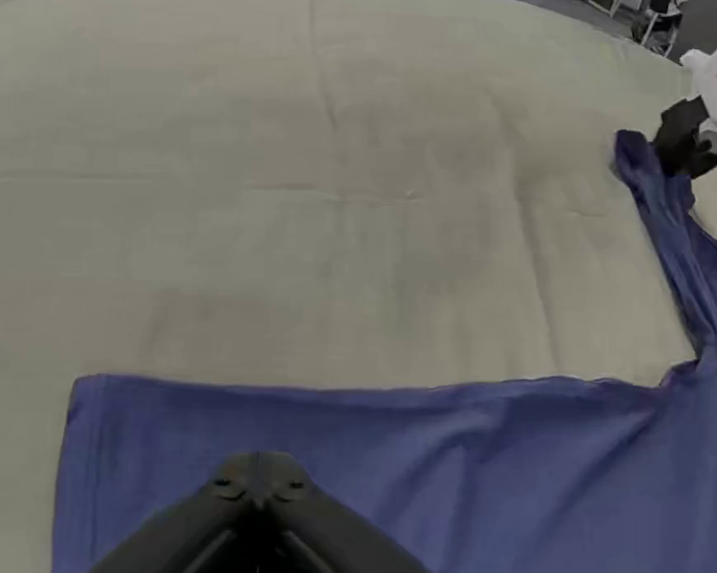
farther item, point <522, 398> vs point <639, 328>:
point <639, 328>
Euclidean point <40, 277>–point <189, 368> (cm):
10
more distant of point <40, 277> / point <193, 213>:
point <193, 213>
